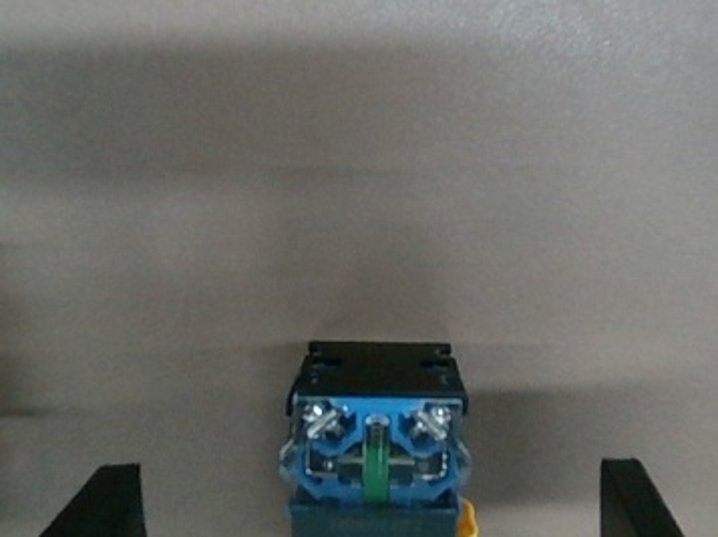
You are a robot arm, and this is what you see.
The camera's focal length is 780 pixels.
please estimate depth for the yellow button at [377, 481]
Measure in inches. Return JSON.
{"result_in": 6.3}
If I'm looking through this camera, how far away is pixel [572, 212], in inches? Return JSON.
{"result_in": 6.6}
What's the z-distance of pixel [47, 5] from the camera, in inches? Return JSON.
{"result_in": 6.2}
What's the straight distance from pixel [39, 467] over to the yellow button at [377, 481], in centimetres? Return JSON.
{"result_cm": 8.2}
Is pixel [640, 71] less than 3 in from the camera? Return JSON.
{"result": false}
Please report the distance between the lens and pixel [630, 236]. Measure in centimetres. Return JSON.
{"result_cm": 16.9}
